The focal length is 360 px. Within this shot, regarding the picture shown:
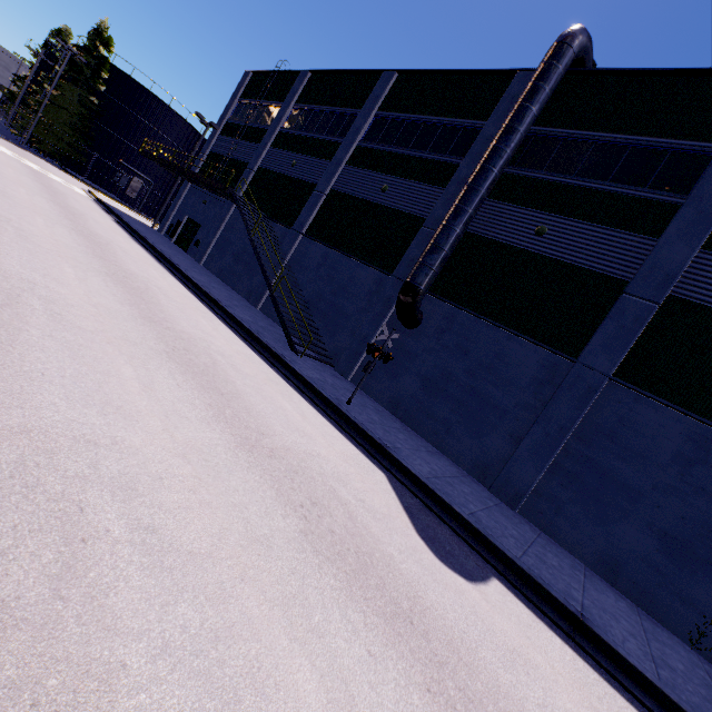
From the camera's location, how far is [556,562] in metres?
8.63

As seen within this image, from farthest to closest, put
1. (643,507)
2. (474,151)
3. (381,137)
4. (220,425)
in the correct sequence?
(381,137) → (474,151) → (643,507) → (220,425)

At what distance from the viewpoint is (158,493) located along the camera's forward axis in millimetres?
3750

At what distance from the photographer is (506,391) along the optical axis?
39.9 ft

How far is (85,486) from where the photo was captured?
331 cm

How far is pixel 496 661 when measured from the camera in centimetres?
439

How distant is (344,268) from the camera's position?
17703 mm

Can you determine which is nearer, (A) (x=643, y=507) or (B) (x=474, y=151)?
(A) (x=643, y=507)

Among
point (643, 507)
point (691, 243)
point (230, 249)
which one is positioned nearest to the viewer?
point (643, 507)

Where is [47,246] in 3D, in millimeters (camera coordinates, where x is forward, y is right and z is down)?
(9453, -8198, -2910)

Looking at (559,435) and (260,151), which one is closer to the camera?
(559,435)

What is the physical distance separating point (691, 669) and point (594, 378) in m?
6.67

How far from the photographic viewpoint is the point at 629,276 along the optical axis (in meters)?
11.1

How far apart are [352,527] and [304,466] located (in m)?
1.41

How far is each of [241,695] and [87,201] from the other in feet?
97.1

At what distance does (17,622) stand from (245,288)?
20900 millimetres

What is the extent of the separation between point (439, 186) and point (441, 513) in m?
13.8

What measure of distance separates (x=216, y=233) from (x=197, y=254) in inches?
85.2

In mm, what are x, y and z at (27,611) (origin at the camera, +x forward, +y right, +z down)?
(2232, -2062, 1601)

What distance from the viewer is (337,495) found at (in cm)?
597

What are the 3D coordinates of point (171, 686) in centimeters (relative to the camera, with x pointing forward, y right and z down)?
(230, -119, 214)

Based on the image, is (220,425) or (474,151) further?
(474,151)

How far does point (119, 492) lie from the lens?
11.4 feet
